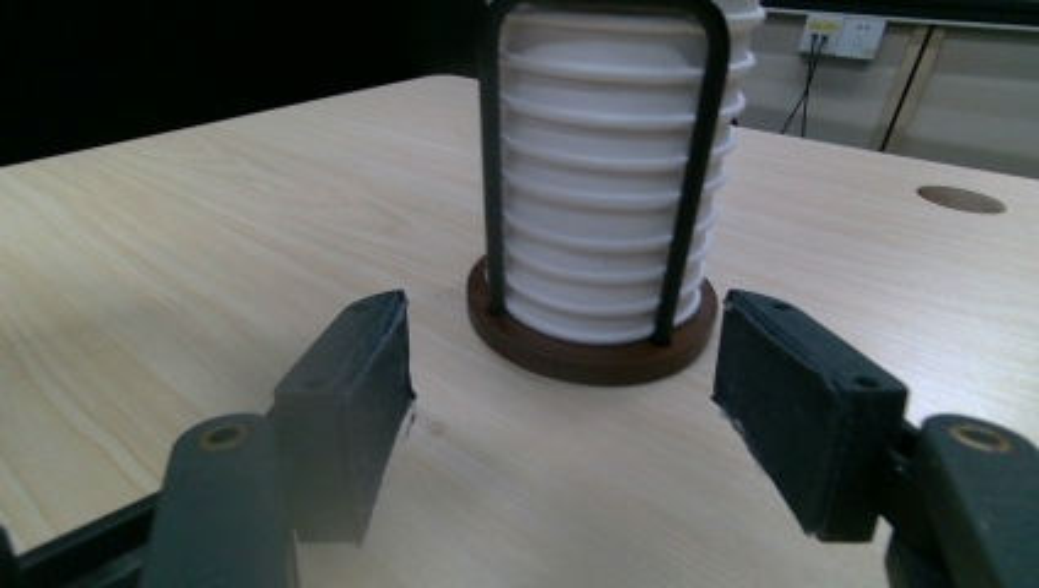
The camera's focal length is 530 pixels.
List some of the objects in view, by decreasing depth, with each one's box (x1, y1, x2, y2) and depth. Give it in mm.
- white power outlet: [799, 12, 845, 56], 1291 mm
- white power outlet: [836, 17, 885, 59], 1257 mm
- white ribbed lantern: [468, 0, 765, 385], 153 mm

